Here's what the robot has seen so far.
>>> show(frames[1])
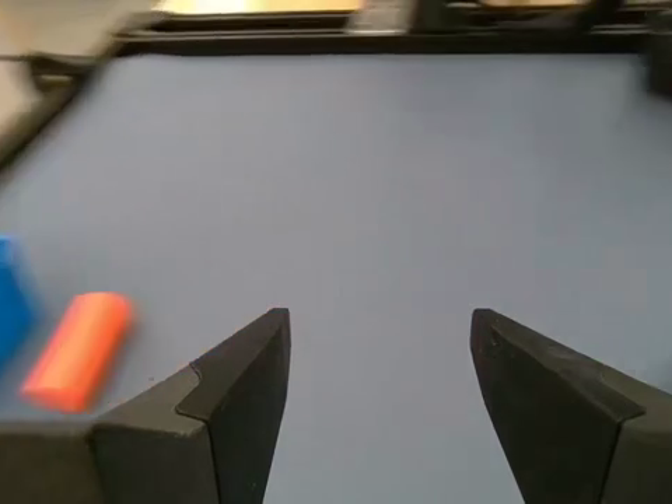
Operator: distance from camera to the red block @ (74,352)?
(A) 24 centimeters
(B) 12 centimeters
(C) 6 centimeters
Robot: (A) 24 centimeters
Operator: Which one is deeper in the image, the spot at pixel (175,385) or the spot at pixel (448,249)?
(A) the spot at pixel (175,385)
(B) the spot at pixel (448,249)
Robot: (B) the spot at pixel (448,249)
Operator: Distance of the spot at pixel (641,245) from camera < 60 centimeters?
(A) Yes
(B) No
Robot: (A) Yes
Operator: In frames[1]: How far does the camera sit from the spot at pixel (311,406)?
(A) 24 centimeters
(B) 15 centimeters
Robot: (A) 24 centimeters
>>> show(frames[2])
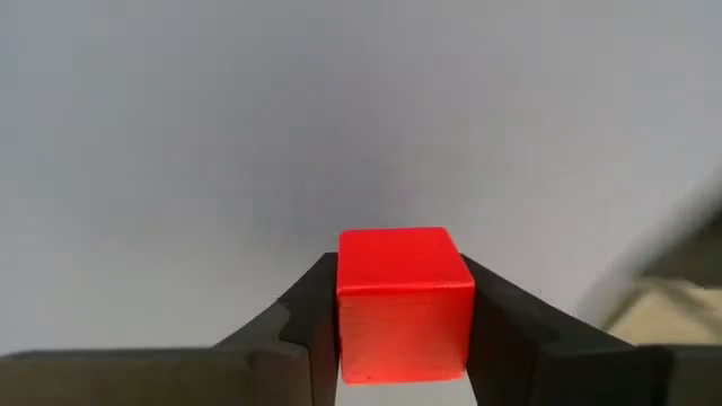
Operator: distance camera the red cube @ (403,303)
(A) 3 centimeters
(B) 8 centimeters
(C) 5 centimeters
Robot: (B) 8 centimeters
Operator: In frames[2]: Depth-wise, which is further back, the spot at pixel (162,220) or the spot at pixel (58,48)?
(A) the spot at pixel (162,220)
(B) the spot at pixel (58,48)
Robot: (A) the spot at pixel (162,220)
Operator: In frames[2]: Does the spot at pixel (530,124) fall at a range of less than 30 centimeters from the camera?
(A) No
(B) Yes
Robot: (B) Yes
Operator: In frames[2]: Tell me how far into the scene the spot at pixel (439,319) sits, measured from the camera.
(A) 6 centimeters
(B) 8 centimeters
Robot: (B) 8 centimeters
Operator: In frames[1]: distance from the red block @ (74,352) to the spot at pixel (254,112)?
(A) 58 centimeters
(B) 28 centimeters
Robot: (B) 28 centimeters
